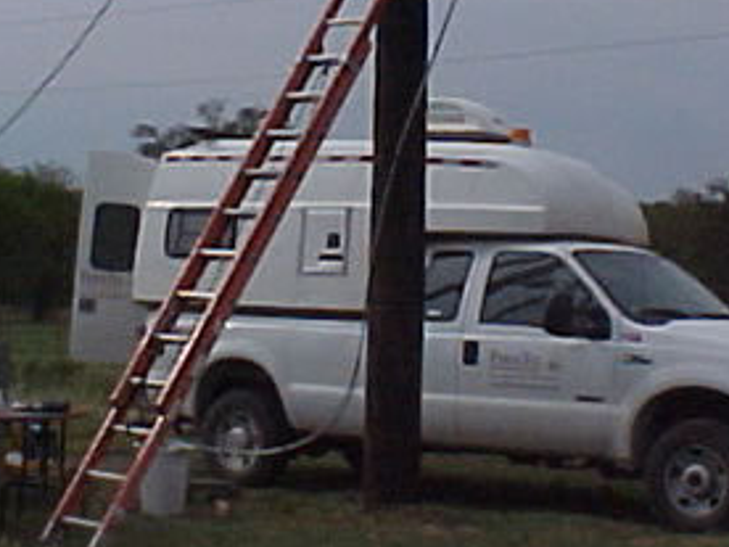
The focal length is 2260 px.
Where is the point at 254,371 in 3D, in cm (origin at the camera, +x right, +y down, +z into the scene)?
(-81, 72, 1680)

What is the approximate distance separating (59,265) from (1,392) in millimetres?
27155

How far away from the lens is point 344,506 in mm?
15030

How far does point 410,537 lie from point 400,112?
291cm

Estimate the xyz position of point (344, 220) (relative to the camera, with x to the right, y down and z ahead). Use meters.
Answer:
(-0.14, -0.38, 16.54)

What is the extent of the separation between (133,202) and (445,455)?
3.41 metres

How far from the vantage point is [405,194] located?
47.7 feet

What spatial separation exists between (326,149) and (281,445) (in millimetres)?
2262

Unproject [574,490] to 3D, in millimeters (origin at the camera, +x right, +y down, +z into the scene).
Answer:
(1544, 1595, 16983)

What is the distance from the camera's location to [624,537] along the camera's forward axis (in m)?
13.4

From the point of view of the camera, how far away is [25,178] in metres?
44.7

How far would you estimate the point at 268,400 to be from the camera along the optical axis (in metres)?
16.7

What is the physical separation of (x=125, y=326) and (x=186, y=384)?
19.9ft

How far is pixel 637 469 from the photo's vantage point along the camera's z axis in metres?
14.6

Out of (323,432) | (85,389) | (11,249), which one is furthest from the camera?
(11,249)

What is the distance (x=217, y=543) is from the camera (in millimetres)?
12791

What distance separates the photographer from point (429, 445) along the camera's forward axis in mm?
15830

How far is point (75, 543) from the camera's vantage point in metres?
12.5

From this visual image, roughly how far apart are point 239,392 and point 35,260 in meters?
25.1

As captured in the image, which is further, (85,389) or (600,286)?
(85,389)

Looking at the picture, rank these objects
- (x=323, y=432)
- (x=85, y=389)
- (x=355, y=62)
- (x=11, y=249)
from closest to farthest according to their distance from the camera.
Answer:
(x=355, y=62), (x=323, y=432), (x=85, y=389), (x=11, y=249)

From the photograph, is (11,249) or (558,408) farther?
(11,249)
